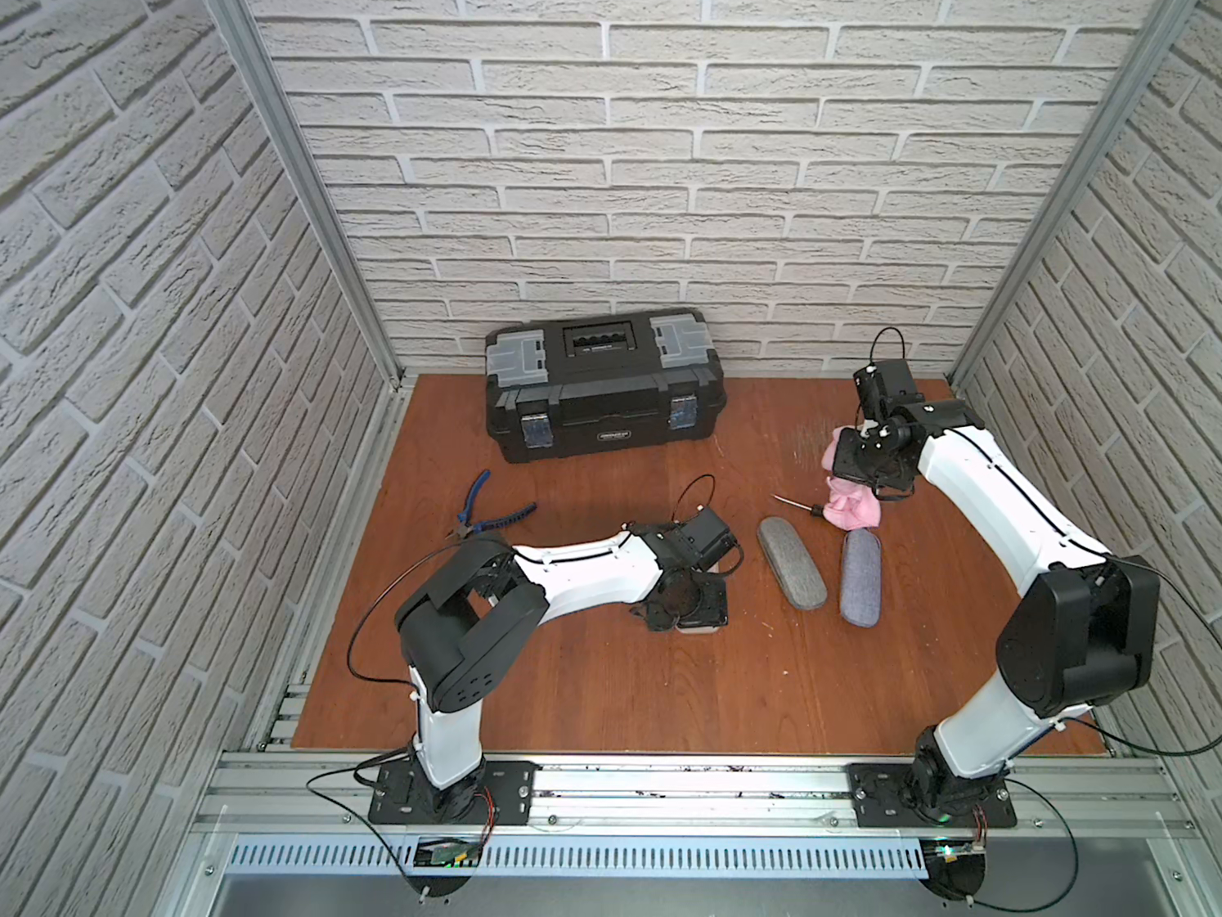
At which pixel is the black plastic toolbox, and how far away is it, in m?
(599, 384), 0.974 m
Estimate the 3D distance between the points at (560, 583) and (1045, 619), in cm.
39.0
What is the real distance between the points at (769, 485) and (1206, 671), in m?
0.605
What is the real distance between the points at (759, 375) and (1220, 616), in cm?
77.5
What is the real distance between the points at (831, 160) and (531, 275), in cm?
54.7
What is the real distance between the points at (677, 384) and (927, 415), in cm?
44.6
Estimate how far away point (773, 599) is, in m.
0.927
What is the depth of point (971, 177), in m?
0.943
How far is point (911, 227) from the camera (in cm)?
101.6
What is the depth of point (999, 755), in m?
0.590
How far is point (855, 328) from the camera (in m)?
1.185
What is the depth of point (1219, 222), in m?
0.694
